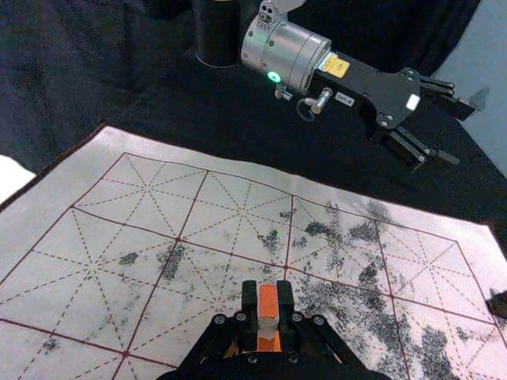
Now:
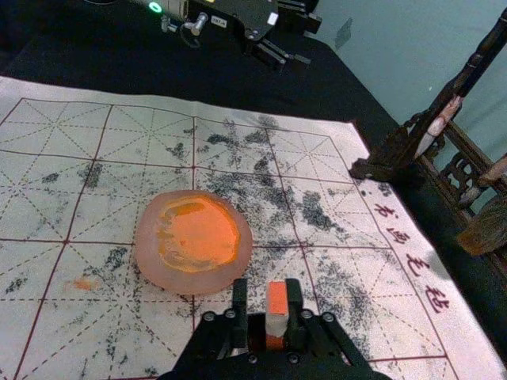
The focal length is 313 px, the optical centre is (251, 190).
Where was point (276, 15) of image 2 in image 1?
[417, 97]
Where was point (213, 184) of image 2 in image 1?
[307, 296]
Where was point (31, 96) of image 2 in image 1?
[133, 152]
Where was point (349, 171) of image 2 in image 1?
[487, 302]
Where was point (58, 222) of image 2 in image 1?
[122, 324]
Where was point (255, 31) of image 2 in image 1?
[389, 116]
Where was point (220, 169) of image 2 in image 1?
[317, 273]
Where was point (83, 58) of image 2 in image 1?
[189, 113]
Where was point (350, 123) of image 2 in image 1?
[485, 226]
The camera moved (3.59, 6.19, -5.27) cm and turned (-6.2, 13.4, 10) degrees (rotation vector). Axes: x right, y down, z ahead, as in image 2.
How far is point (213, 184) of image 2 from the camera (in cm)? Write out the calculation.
Same point in image 1: (307, 296)
Lens distortion: small
Corrected for the turn = (307, 296) rotated by (6.2, -13.4, -10) degrees = (247, 253)
Disparity in y = 253 - 184 = 69 px
Pixels from centre = 253 - 190 = 63 px
Depth = (focal length * move down - pixels from centre * move ahead) / disparity = (313 * 6.19 - 63 * (-5.27)) / 69 = (1937.47 - (-332.01)) / 69 = 2269.48 / 69 = 32.9 cm
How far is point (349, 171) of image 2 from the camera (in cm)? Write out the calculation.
Same point in image 1: (487, 302)
Lens distortion: small
Corrected for the turn = (487, 302) rotated by (6.2, -13.4, -10) degrees = (394, 223)
Disparity in y = 223 - 171 = 52 px
Pixels from centre = 223 - 190 = 33 px
Depth = (focal length * move down - pixels from centre * move ahead) / disparity = (313 * 6.19 - 33 * (-5.27)) / 52 = (1937.47 - (-173.91)) / 52 = 2111.38 / 52 = 40.6 cm
